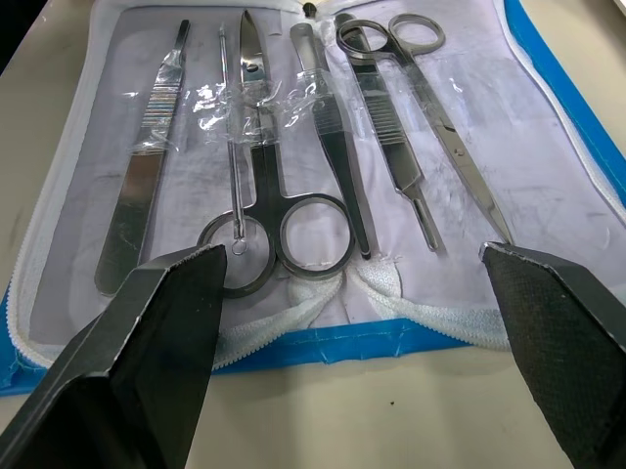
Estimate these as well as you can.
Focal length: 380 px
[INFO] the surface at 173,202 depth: 0.12 metres
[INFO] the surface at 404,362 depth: 0.09 metres
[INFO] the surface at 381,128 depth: 0.13 metres
